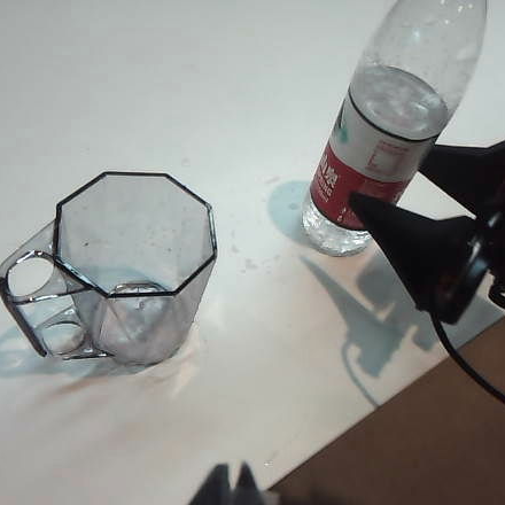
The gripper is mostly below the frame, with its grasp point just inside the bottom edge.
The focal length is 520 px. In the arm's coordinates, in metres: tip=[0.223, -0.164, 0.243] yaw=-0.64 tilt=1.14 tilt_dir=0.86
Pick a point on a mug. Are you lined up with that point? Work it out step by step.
Mug: pixel (129, 243)
Where the gripper would land if lowered straight down: below the picture
Error right in the picture ≈ -0.061 m
Error up in the picture ≈ 0.186 m
Picture right, in the arm's axes = (cos(yaw), sin(yaw)) = (cos(-0.64), sin(-0.64)) = (0.802, -0.597)
Picture up, in the arm's axes = (-sin(yaw), cos(yaw)) = (0.597, 0.802)
Move = error right × picture right + error up × picture up = -0.061 × (0.802, -0.597) + 0.186 × (0.597, 0.802) = (0.062, 0.186) m
New position = tip + move = (0.223, -0.164) + (0.062, 0.186) = (0.285, 0.022) m
Distance to move = √(0.062² + 0.186²) = 0.196 m
Lined up (within 0.02 m)? 0.196 ≥ 0.02, so no
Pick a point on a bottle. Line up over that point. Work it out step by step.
Bottle: pixel (417, 63)
Where the gripper would land if lowered straight down: below the picture
Error right in the picture ≈ 0.085 m
Error up in the picture ≈ 0.232 m
Picture right, in the arm's axes = (cos(yaw), sin(yaw)) = (cos(-0.64), sin(-0.64)) = (0.802, -0.597)
Picture up, in the arm's axes = (-sin(yaw), cos(yaw)) = (0.597, 0.802)
Move = error right × picture right + error up × picture up = 0.085 × (0.802, -0.597) + 0.232 × (0.597, 0.802) = (0.207, 0.135) m
New position = tip + move = (0.223, -0.164) + (0.207, 0.135) = (0.430, -0.029) m
Distance to move = √(0.207² + 0.135²) = 0.247 m
Lined up to begin with (within 0.02 m)? 0.247 ≥ 0.02, so no
